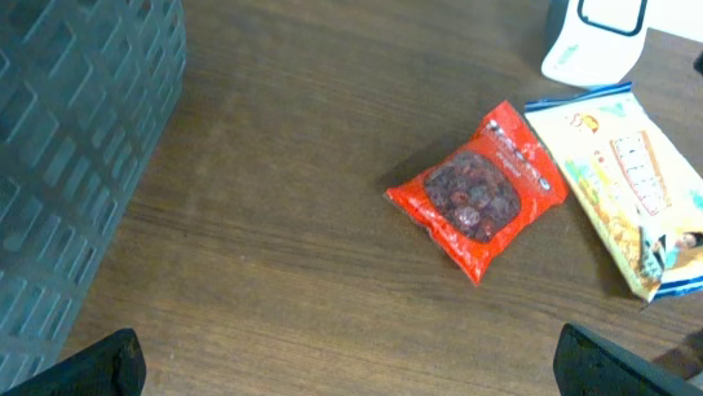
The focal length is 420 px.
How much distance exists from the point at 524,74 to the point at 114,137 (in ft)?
1.412

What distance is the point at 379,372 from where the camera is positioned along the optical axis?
33.9cm

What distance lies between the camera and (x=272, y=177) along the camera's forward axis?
39.4cm

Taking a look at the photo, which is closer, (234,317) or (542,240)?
(234,317)

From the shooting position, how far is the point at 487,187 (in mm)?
386

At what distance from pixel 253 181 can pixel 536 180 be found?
267mm

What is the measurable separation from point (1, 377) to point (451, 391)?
303 mm

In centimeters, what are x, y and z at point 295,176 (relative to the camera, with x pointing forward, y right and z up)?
(39.7, -5.3, 2.0)

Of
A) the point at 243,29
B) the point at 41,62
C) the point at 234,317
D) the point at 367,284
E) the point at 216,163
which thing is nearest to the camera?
the point at 41,62

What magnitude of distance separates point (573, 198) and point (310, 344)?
0.302m

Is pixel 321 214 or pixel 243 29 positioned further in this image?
pixel 243 29

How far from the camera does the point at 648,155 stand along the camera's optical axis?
434 mm

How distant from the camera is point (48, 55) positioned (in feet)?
0.620

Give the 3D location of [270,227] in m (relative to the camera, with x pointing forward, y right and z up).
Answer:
(0.375, -0.072, -0.026)

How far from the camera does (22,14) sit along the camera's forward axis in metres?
0.167

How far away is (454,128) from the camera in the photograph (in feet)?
1.460

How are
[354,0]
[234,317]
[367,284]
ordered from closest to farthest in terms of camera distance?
1. [234,317]
2. [367,284]
3. [354,0]

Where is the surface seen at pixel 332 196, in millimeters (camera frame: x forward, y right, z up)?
(395, -18, 2)

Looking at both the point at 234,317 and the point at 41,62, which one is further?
the point at 234,317

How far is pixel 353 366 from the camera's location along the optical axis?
338 millimetres

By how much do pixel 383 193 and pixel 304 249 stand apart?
0.305 feet

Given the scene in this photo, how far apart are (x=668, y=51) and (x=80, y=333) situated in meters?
0.725

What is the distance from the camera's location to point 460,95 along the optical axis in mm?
465
